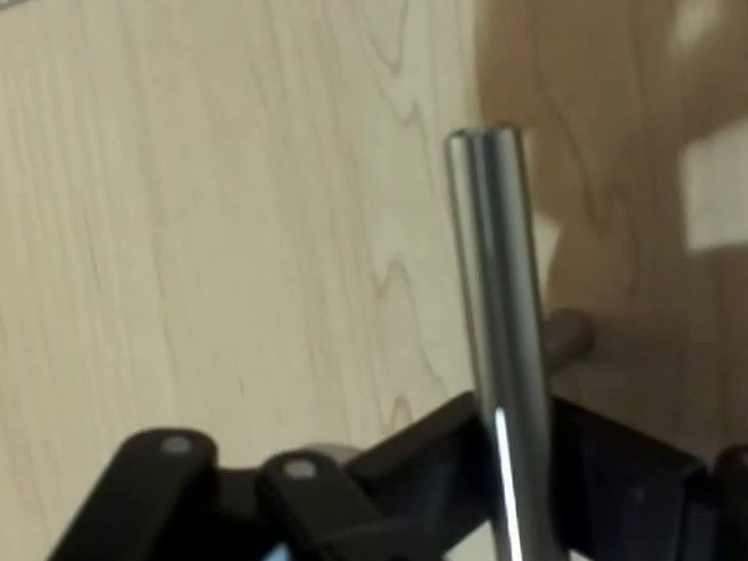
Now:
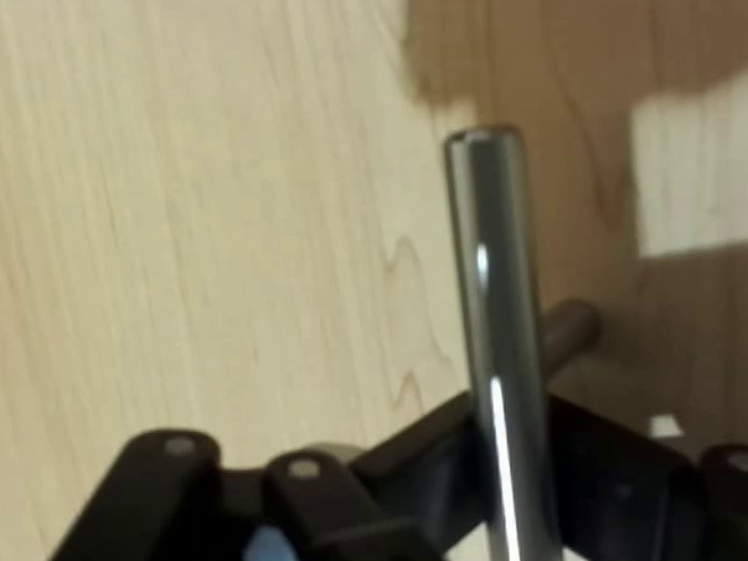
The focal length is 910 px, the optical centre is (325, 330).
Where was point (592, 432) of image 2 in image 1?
on the gripper
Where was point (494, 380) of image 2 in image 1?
moved
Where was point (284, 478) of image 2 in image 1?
on the gripper
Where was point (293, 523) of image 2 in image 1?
on the gripper
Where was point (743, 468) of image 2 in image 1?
on the gripper
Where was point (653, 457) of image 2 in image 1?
on the gripper
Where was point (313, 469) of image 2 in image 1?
on the gripper
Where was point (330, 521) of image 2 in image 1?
on the gripper
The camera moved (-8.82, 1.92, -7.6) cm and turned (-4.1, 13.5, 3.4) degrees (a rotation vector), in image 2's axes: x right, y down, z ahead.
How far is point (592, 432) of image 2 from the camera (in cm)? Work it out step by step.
In image 1: it moves with the camera, so can't triangulate
Estimated depth ≈ 13.5 cm
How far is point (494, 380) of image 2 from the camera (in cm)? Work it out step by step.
In image 1: it moved, so can't triangulate
Estimated depth ≈ 13.8 cm
